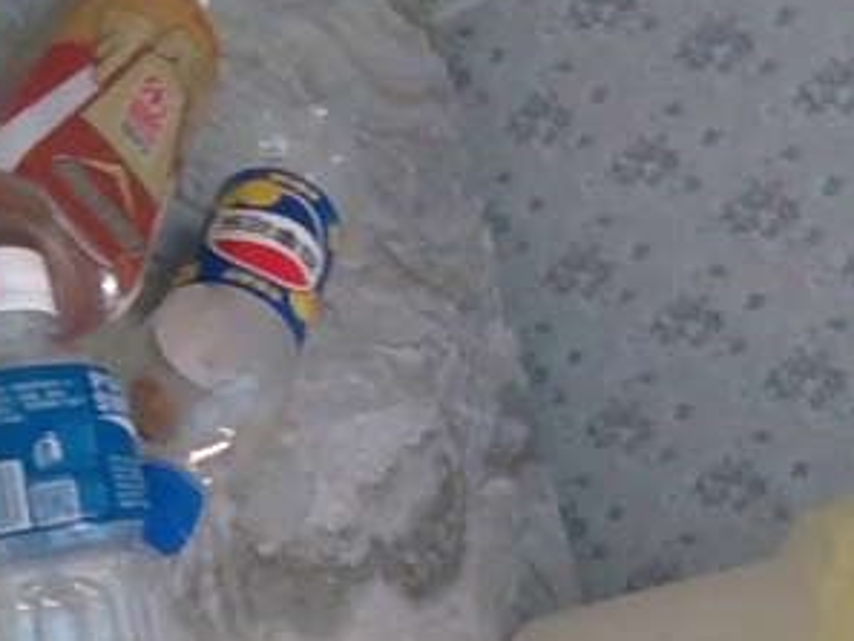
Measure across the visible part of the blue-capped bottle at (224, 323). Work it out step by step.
Actual size: about 5.3 cm
Edges: (162, 303), (299, 348)
Size in the image = sqrt((299 - 162)^2 + (348 - 303)^2) = 144 px
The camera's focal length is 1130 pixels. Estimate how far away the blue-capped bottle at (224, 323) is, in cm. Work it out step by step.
Depth = focal length * actual size / size in the image = 1130 * 5.3 / 144 = 41.6 cm
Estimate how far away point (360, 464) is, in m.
0.560
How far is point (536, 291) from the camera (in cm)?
83.2
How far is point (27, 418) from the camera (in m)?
0.310
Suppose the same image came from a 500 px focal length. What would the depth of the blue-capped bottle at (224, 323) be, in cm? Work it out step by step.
Depth = focal length * actual size / size in the image = 500 * 5.3 / 144 = 18.4 cm
